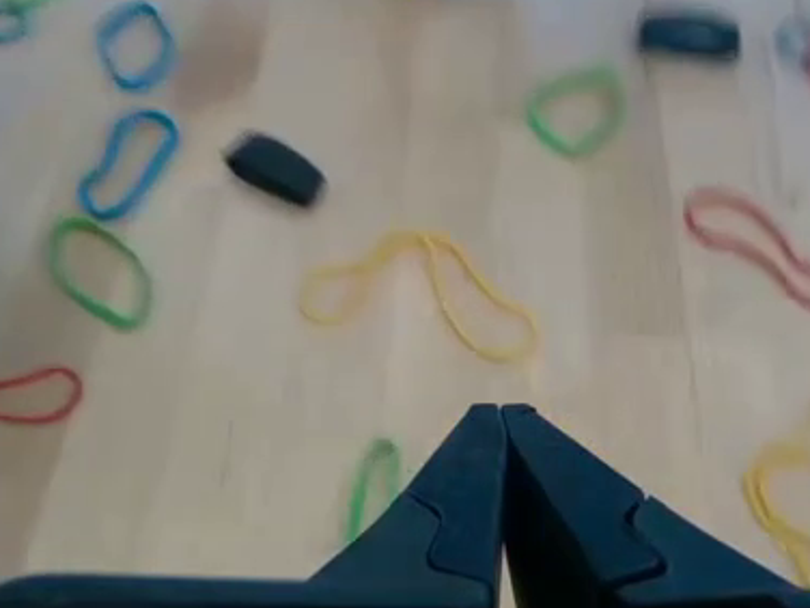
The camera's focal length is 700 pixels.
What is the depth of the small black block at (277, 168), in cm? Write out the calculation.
Real size ≈ 5.1 cm
Opposite edges: (233, 146), (320, 190)
Size in the image = √((320 − 233)² + (190 − 146)²) = 97 px
Depth = focal length × real size ÷ size in the image = 700 × 5.1 ÷ 97 = 36.8 cm
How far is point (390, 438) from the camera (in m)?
0.306
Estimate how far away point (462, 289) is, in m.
0.341
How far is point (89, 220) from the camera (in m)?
0.360
